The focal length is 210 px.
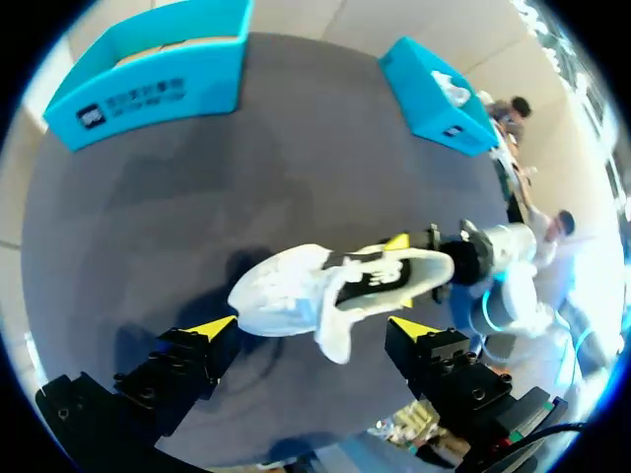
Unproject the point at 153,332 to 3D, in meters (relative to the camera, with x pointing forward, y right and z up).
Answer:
(0.207, -0.226, -0.128)

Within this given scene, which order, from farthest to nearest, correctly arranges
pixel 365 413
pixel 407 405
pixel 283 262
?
pixel 407 405 > pixel 365 413 > pixel 283 262

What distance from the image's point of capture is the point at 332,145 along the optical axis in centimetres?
33.8

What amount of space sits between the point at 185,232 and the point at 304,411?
0.336 m

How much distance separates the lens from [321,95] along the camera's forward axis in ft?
1.142

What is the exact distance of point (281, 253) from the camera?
230 mm

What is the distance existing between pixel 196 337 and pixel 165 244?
21.9 centimetres

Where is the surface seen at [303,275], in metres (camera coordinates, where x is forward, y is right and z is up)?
(0.221, -0.012, -0.037)

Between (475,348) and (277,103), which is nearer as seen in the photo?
(277,103)

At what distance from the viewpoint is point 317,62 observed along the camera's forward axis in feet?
1.189

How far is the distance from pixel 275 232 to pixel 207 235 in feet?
0.313

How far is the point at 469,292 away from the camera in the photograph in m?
0.444

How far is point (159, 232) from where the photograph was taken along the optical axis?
0.230m

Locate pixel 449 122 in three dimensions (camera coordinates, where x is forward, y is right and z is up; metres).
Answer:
(0.360, 0.322, 0.283)

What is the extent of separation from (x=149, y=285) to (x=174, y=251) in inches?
2.46

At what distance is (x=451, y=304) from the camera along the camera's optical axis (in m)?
0.407

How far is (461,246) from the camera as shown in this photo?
25.6 cm

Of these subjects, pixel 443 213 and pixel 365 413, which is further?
pixel 443 213

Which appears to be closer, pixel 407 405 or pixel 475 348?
pixel 407 405

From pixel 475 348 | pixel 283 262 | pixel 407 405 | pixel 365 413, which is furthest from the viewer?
pixel 475 348

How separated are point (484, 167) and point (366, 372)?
860mm

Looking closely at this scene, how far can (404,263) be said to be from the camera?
0.307m

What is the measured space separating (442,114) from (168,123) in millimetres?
539
